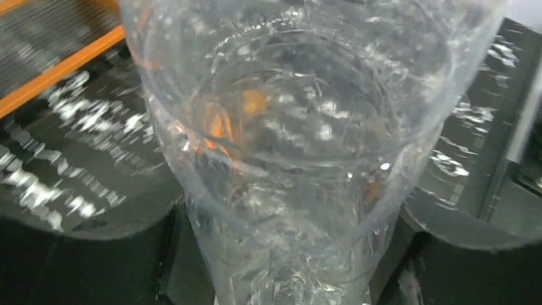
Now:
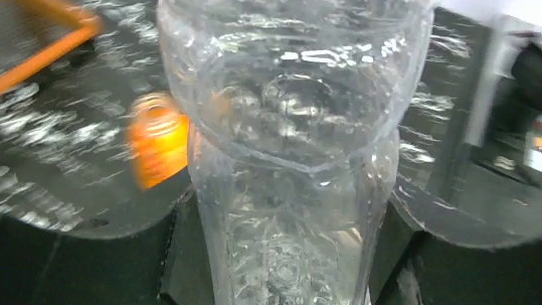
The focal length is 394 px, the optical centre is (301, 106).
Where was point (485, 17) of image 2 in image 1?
[541, 24]
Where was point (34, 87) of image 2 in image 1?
[85, 75]
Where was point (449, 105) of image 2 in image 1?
[489, 116]
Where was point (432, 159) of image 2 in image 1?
[466, 173]
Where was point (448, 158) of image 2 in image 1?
[485, 173]
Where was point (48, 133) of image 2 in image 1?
[97, 121]
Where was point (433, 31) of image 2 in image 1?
hidden
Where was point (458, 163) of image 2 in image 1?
[495, 180]
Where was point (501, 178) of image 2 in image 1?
[540, 199]
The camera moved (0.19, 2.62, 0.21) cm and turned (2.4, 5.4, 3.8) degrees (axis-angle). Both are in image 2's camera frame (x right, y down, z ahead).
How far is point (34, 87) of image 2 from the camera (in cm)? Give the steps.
Match in image 1: (85, 75)
Lens distortion: small
With the camera's turn undone = (85, 75) rotated by (-2.4, -5.4, -3.8) degrees = (33, 107)
Shift in y = 107 - 87 = 20 px
Pixels from centre = 107 - 106 = 1 px
Depth = (focal length * move down - pixels from centre * move ahead) / shift = (394 * 2.62 - 1 * 0.21) / 20 = (1032.28 - 0.21) / 20 = 1032.07 / 20 = 51.6 cm
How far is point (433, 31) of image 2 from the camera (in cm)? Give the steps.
Match in image 1: hidden, so can't triangulate
Estimated depth ~ 71.7 cm
